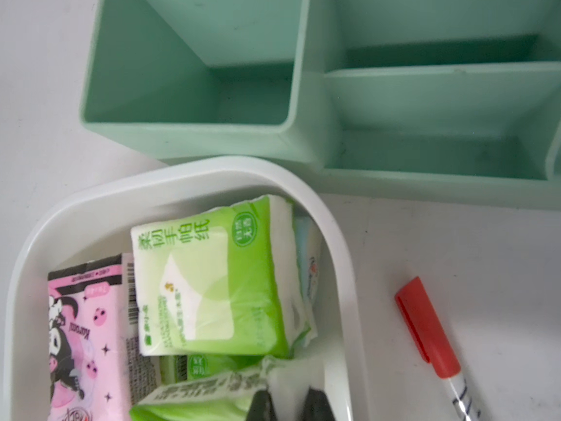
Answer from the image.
Input: Tell me which of the light green pack seen at (x=217, y=273) and the pink pack seen at (x=93, y=330) sits nearer to the lens.
Output: light green pack
Input: Not the length, the width: how wide is the light green pack seen at (x=217, y=273)? (in centimetres) Leave out the unit.
Output: 6.7
Input: Estimate depth: the red-capped marker. (in centimetres) Leave out the unit.
Output: 15.2
